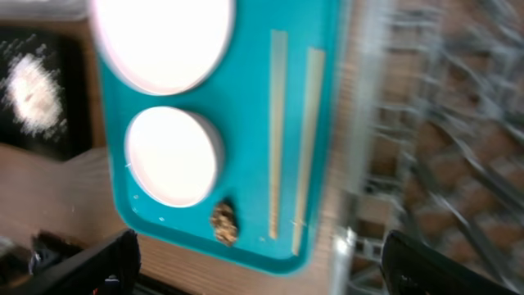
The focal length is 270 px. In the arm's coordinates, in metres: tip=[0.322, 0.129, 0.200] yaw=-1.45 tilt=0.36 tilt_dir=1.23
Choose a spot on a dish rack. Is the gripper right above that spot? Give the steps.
Dish rack: at (434, 183)
Spot straight below the gripper: (323, 131)
Error right in the picture ≈ 0.109 m
Error up in the picture ≈ -0.043 m
Picture right, in the arm's axes = (cos(yaw), sin(yaw)) = (cos(-1.45), sin(-1.45)) = (0.121, -0.993)
Picture up, in the arm's axes = (-sin(yaw), cos(yaw)) = (0.993, 0.121)
Move = error right * picture right + error up * picture up = 0.109 * (0.121, -0.993) + (-0.043) * (0.993, 0.121) = (-0.030, -0.113) m
New position = tip + move = (0.322, 0.129) + (-0.030, -0.113) = (0.292, 0.016) m
Distance to move = sqrt((-0.030)^2 + (-0.113)^2) = 0.117 m
Lined up (within 0.02 m)? 0.117 >= 0.02, so no
